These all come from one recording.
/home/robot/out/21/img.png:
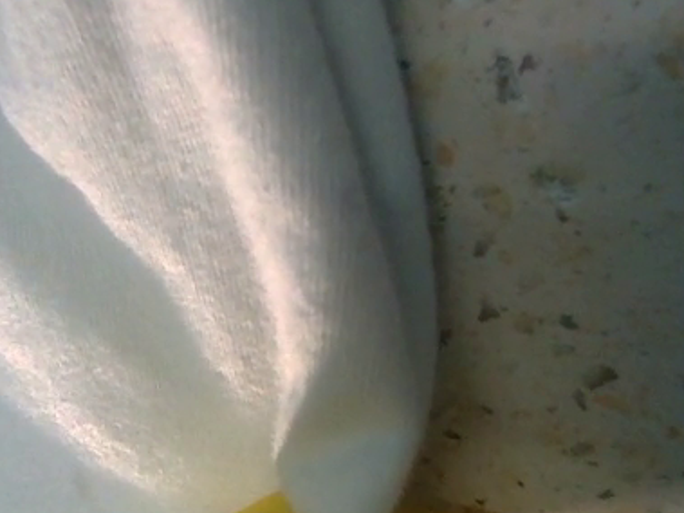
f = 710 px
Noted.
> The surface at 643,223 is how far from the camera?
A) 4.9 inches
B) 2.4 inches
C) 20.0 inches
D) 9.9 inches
B) 2.4 inches
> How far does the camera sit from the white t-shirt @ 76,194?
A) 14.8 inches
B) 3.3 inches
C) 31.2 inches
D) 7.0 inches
B) 3.3 inches
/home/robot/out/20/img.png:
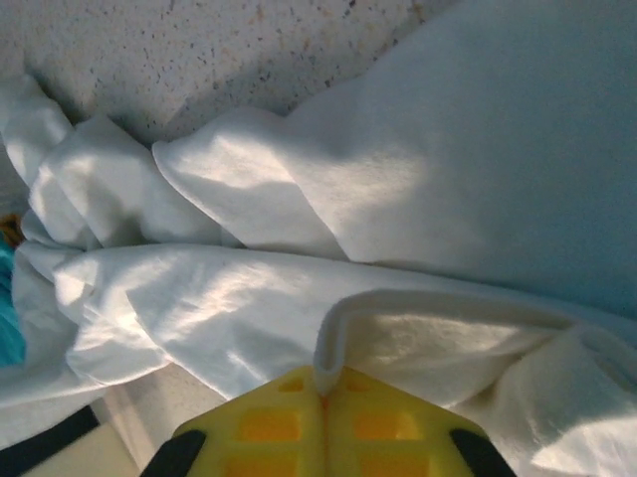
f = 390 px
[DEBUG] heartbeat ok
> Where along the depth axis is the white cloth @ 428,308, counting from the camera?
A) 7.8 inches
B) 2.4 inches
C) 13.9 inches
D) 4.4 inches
D) 4.4 inches
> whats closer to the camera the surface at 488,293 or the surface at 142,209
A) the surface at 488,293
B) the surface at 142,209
A) the surface at 488,293
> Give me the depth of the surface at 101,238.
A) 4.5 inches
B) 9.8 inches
B) 9.8 inches
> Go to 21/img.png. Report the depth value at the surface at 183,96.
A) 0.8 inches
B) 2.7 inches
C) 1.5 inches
B) 2.7 inches
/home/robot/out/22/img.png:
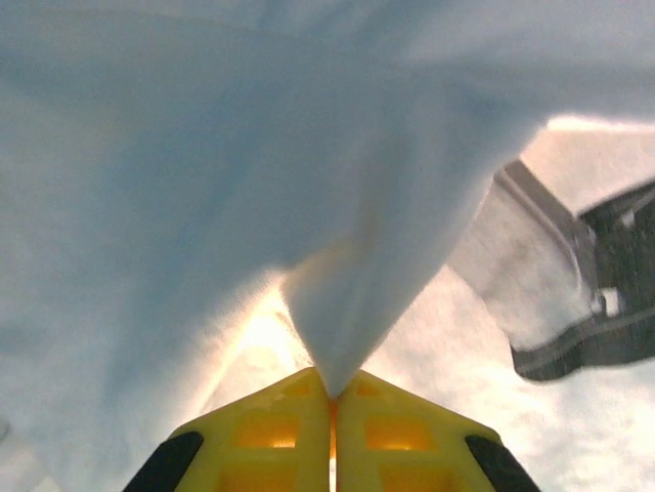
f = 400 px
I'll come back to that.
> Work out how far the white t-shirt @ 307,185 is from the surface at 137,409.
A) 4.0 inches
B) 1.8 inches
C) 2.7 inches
A) 4.0 inches
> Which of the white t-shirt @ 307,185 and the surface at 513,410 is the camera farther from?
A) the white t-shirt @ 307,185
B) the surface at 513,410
B) the surface at 513,410
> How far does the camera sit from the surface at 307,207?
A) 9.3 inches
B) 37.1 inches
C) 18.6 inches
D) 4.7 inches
D) 4.7 inches
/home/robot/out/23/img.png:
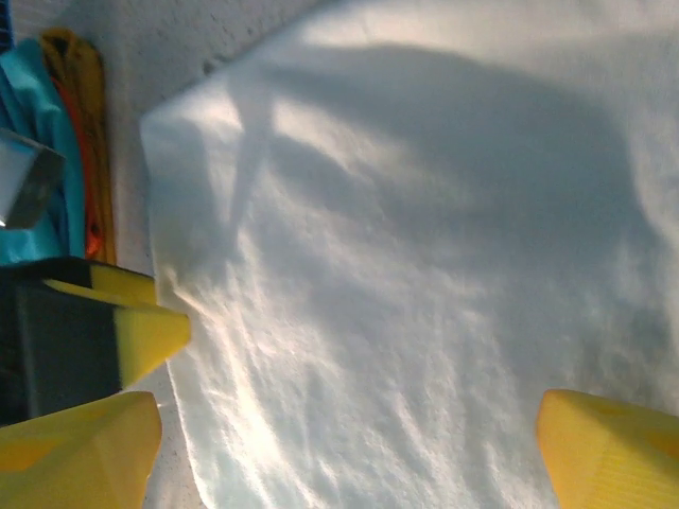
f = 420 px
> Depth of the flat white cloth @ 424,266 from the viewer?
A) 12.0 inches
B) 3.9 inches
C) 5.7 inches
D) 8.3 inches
C) 5.7 inches
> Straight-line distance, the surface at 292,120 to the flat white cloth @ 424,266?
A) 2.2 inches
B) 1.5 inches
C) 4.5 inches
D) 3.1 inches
D) 3.1 inches
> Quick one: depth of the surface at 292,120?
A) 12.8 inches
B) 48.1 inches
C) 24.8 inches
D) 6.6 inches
D) 6.6 inches
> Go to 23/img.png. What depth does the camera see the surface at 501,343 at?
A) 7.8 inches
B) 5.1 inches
B) 5.1 inches
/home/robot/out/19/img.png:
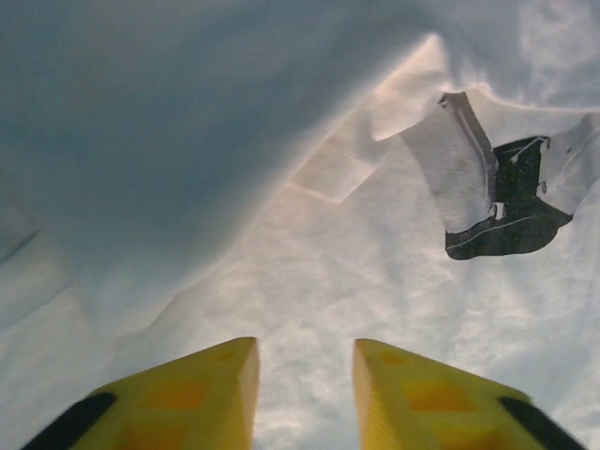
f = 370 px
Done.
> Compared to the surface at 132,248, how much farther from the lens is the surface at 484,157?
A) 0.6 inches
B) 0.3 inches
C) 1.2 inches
C) 1.2 inches
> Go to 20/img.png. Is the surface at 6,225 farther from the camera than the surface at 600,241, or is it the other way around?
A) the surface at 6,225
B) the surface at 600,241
A) the surface at 6,225
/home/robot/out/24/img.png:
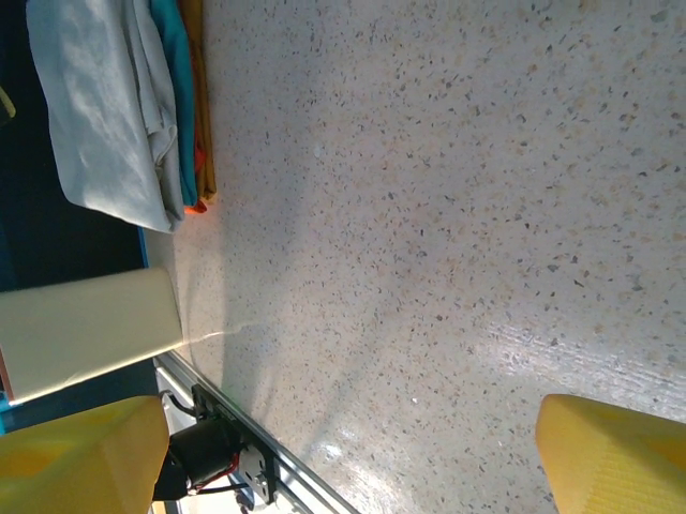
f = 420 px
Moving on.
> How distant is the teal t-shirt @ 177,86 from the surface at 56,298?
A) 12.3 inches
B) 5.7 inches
A) 12.3 inches
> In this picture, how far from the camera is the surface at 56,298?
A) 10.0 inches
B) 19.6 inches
B) 19.6 inches
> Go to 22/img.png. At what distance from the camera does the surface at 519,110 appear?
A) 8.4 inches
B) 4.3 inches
B) 4.3 inches
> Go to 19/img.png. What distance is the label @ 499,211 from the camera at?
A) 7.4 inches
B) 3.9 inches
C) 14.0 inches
A) 7.4 inches
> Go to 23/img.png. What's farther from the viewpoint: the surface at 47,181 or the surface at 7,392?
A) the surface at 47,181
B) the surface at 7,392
A) the surface at 47,181
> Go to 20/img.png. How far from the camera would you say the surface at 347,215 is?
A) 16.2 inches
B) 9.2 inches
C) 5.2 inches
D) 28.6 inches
C) 5.2 inches
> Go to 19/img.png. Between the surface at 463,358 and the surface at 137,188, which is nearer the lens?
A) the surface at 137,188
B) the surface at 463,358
A) the surface at 137,188
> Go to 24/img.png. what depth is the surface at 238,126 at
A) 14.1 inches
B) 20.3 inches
A) 14.1 inches
